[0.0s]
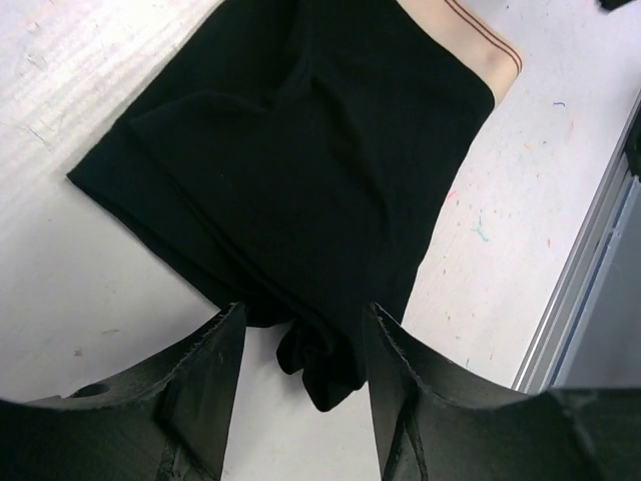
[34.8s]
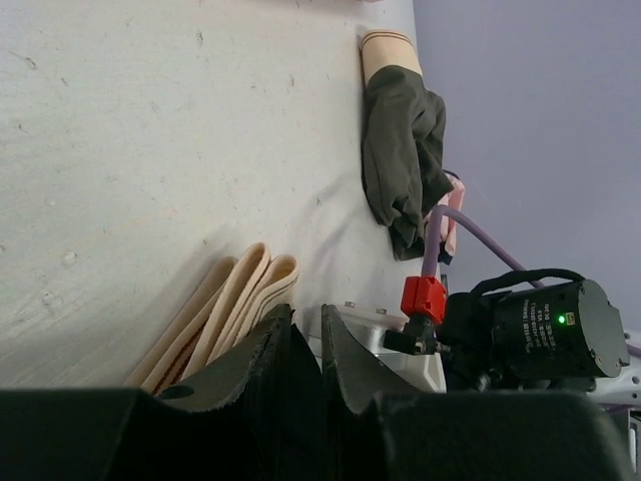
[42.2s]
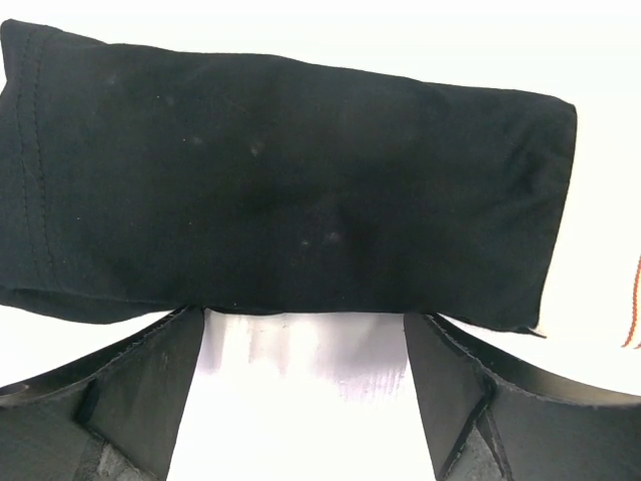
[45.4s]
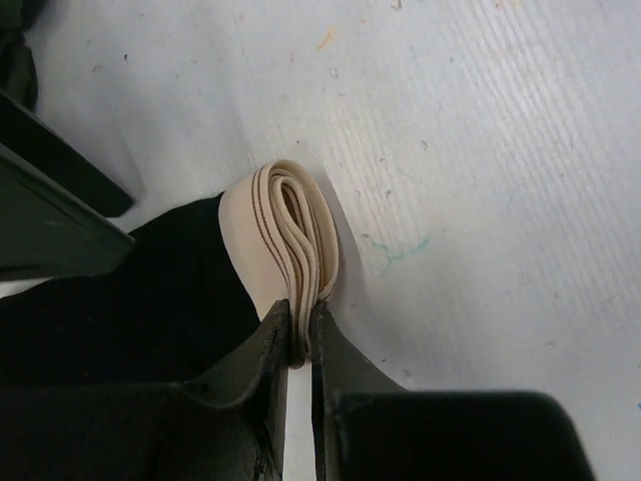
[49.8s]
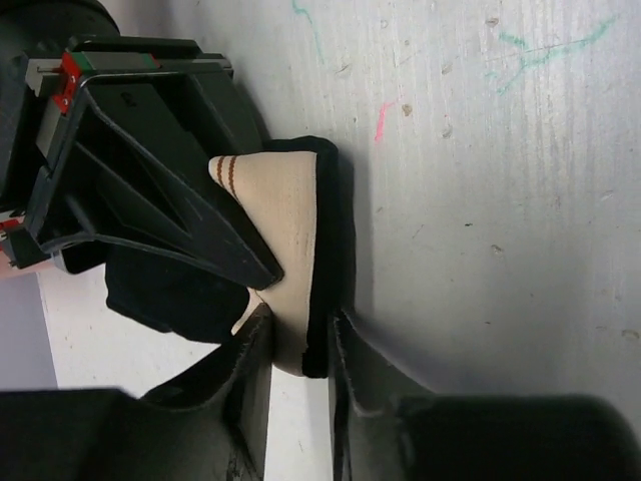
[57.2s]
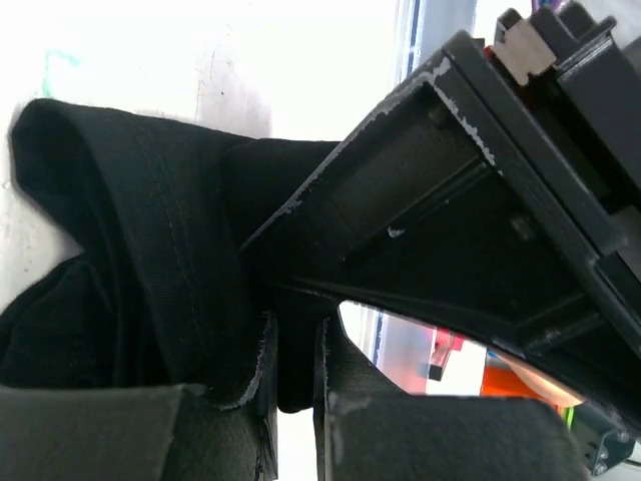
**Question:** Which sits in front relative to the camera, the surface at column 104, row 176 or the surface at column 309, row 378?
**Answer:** surface at column 104, row 176

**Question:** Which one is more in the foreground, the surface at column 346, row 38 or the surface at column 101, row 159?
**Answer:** surface at column 101, row 159

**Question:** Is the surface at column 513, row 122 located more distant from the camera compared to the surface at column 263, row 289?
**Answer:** nope

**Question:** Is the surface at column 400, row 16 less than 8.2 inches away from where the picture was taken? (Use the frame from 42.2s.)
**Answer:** yep

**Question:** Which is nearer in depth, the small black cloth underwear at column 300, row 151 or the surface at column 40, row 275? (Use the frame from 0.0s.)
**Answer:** surface at column 40, row 275

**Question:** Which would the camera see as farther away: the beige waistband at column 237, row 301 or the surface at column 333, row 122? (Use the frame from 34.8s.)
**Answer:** surface at column 333, row 122

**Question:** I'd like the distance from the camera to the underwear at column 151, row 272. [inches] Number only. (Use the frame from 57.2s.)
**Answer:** 3.5

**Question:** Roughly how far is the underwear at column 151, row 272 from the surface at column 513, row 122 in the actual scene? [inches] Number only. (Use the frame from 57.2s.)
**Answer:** 3.4

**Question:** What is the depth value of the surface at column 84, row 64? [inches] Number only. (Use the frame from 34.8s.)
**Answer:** 3.8

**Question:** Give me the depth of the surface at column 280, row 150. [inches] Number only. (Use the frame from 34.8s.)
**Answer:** 7.5

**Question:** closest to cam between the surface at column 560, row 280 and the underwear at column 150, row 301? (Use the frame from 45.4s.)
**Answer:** surface at column 560, row 280

